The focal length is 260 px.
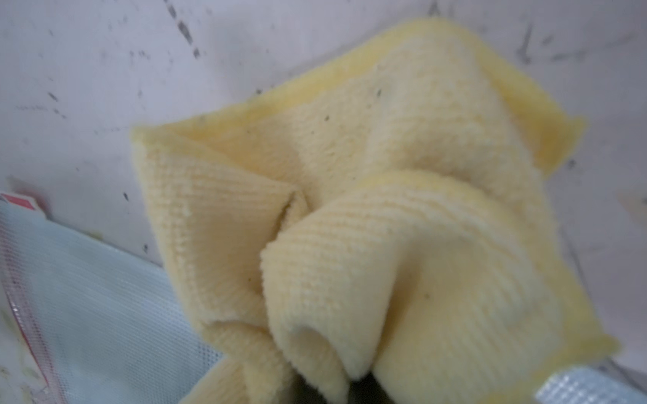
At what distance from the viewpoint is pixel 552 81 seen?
0.196ft

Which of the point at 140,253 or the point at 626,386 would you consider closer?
the point at 626,386

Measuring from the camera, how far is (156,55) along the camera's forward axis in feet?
0.307

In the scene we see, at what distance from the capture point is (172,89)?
0.096 metres

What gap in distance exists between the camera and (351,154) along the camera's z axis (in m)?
0.070

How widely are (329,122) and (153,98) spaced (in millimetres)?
74

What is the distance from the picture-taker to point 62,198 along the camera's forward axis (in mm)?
140

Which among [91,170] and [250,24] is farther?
[91,170]

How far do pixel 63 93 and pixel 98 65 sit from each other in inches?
1.10

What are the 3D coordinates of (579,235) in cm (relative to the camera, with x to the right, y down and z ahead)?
(7.0, 0.9, 6.7)

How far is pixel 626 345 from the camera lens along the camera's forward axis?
0.071m

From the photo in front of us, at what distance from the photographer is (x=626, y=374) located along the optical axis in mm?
73

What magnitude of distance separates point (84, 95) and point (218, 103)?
0.222 feet

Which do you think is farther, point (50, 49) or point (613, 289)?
point (50, 49)

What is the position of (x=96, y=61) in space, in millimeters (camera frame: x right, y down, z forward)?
(-88, -51, 104)

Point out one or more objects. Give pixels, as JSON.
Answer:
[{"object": "bunched yellow cloth", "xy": [366, 218]}]

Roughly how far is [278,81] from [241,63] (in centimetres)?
1.4

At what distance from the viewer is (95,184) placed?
12.8 centimetres
